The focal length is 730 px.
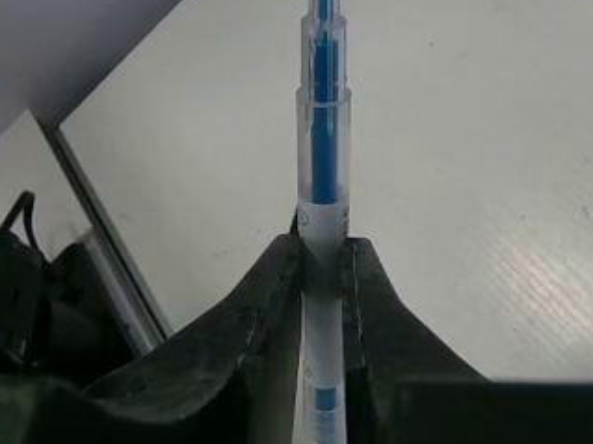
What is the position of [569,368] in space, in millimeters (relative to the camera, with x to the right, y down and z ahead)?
(136, 73, 360)

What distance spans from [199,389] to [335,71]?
0.236 feet

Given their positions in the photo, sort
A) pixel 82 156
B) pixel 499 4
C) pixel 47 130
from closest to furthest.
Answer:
pixel 499 4 → pixel 82 156 → pixel 47 130

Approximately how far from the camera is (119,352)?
0.517 meters

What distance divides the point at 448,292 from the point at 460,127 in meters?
0.108

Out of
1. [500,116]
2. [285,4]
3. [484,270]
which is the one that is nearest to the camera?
[484,270]

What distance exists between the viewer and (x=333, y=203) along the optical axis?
0.455 ft

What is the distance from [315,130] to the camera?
0.436ft

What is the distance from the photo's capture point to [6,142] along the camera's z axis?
2.327 feet

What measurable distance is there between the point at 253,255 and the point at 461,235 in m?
0.148

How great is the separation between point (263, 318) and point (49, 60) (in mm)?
655

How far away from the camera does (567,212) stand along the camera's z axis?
39.1 centimetres

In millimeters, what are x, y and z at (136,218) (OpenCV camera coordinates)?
(-123, -4, 579)

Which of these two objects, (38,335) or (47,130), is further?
(47,130)

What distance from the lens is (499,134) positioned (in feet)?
1.424

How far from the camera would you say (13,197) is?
26.14 inches

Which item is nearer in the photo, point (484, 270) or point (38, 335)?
point (484, 270)

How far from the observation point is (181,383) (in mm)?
79

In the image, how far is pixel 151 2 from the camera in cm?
70.6

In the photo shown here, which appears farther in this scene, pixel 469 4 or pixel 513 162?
pixel 469 4

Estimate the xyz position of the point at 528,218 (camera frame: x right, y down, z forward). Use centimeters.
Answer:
(13.1, -0.2, 40.3)

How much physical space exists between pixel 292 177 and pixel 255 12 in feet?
0.582

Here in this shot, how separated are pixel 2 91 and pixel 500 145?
1.571 ft
